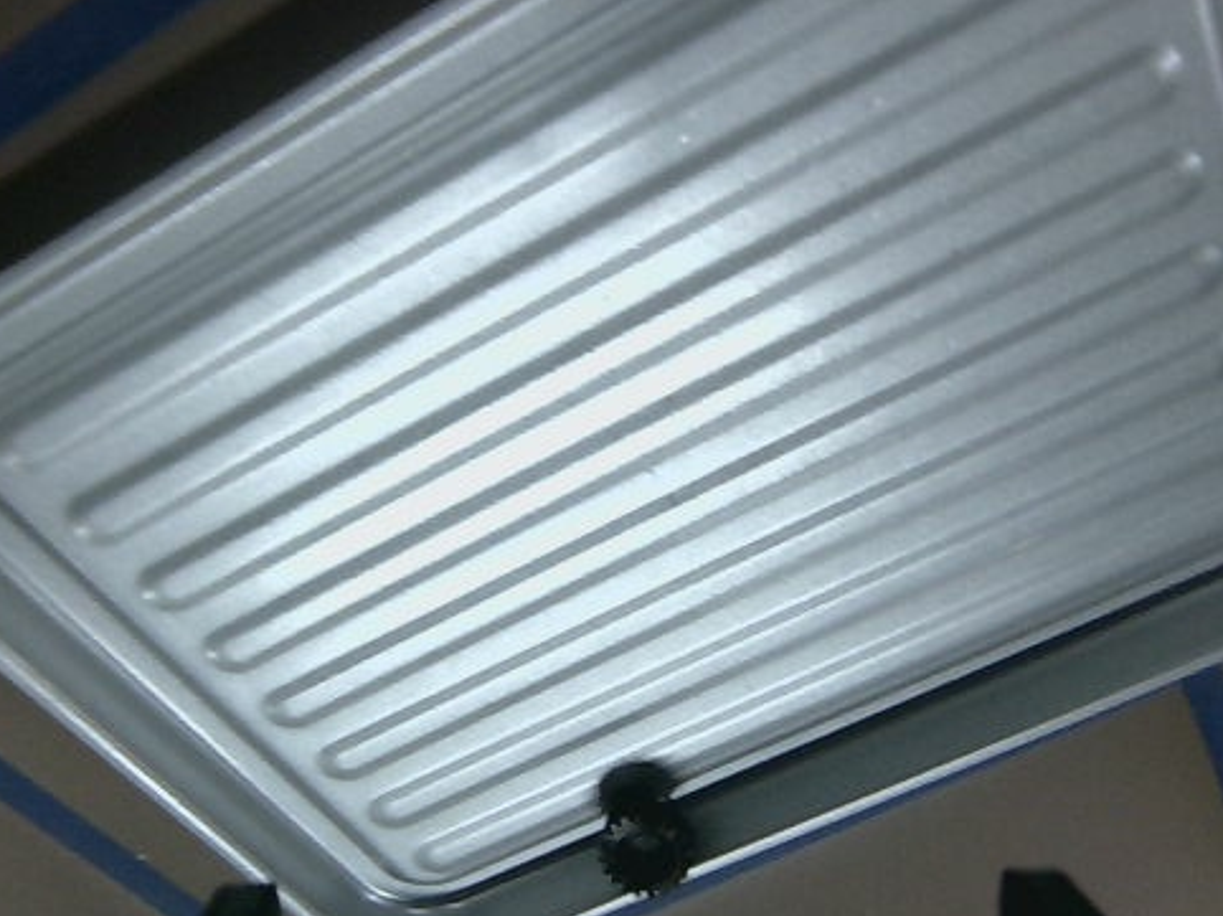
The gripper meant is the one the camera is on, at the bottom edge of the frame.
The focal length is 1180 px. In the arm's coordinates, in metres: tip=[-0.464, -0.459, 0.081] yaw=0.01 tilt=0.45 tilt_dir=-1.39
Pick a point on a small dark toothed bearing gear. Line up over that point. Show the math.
Small dark toothed bearing gear: at (645, 846)
Going straight down, the gripper lands at: (565, 538)
Offset right in the picture ≈ 0.015 m
Offset up in the picture ≈ -0.078 m
Picture right, in the arm's axes = (cos(yaw), sin(yaw)) = (cos(0.01), sin(0.01)) = (1.000, 0.010)
Picture up, in the arm's axes = (-sin(yaw), cos(yaw)) = (-0.010, 1.000)
Move = offset right × picture right + offset up × picture up = 0.015 × (1.000, 0.010) + (-0.078) × (-0.010, 1.000) = (0.016, -0.078) m
Goal = tip + move = (-0.464, -0.459) + (0.016, -0.078) = (-0.448, -0.537) m
Distance to move = √(0.016² + (-0.078)²) = 0.080 m
Lined up before the move (within 0.02 m)? 0.080 ≥ 0.02, so no
